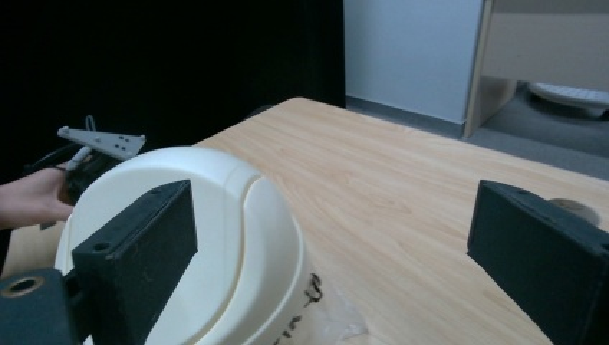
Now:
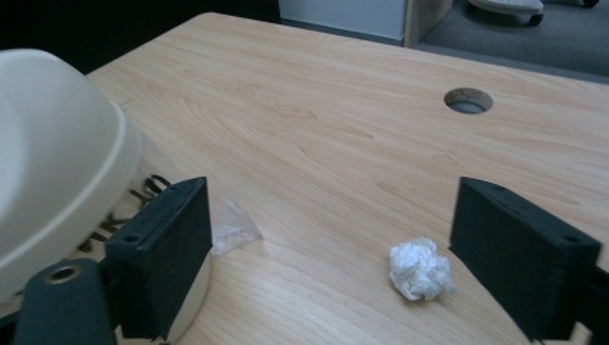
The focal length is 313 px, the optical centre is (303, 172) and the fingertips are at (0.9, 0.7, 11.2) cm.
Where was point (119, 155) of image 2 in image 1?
[302, 260]
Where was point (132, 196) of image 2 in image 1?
[306, 295]
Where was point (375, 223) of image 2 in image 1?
[486, 336]
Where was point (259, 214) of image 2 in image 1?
[363, 306]
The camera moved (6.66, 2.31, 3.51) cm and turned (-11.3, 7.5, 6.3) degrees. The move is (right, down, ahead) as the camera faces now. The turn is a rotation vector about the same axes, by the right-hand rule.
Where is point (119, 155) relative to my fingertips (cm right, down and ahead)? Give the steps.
In image 1: (302, 260)
Lens distortion: small
Corrected for the turn = (302, 260) rotated by (11.3, -7.5, -6.3) degrees = (268, 198)
Shift in x = 268 - 119 = 149 px
Pixels from centre = 268 - 303 = -35 px
Depth = (focal length * move right - pixels from centre * move ahead) / shift = (313 * 6.66 - (-35) * 3.51) / 149 = (2084.58 - (-122.85)) / 149 = 2207.43 / 149 = 14.8 cm
Right of the camera = (x - centre x) * depth / focal length = (119 - 303) * 14.8 / 313 = -8.7 cm
Down from the camera = (y - centre y) * depth / focal length = (155 - 172) * 14.8 / 313 = -0.8 cm
From the fingertips = (right, down, depth) - fingertips = (-8.7, -0.8, 14.8) - (0.9, 0.7, 11.2) = (-9.6, -1.5, 3.6) cm
Between the fingers? no
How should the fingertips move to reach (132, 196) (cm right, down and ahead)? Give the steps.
In image 1: (306, 295)
Lens distortion: small
Corrected for the turn = (306, 295) rotated by (11.3, -7.5, -6.3) degrees = (275, 230)
Shift in x = 275 - 132 = 143 px
Pixels from centre = 275 - 303 = -28 px
Depth = (focal length * move right - pixels from centre * move ahead) / shift = (313 * 6.66 - (-28) * 3.51) / 143 = (2084.58 - (-98.28)) / 143 = 2182.86 / 143 = 15.3 cm
Right of the camera = (x - centre x) * depth / focal length = (132 - 303) * 15.3 / 313 = -8.4 cm
Down from the camera = (y - centre y) * depth / focal length = (196 - 172) * 15.3 / 313 = 1.2 cm
From the fingertips = (right, down, depth) - fingertips = (-8.4, 1.2, 15.3) - (0.9, 0.7, 11.2) = (-9.3, 0.5, 4.1) cm
Between the fingers? no
